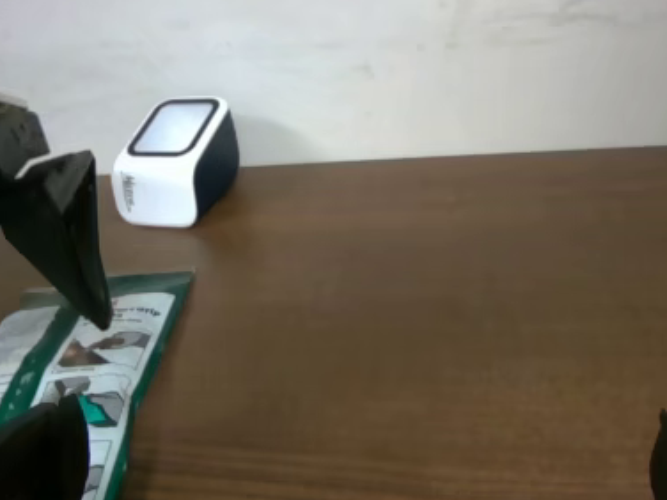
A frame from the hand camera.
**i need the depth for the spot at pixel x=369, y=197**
55.1 centimetres

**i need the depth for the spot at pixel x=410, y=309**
39.8 centimetres

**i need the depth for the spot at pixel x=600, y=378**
32.1 centimetres

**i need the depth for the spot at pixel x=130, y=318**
40.2 centimetres

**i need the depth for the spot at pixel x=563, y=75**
55.1 centimetres

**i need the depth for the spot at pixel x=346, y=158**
63.5 centimetres

